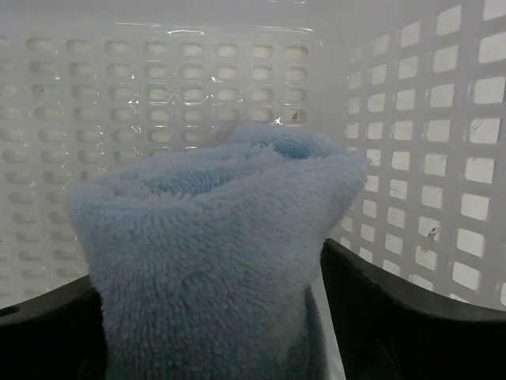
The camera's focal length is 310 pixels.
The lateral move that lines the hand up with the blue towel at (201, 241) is 5 millimeters left.
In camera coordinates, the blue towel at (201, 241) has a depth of 67 millimeters.
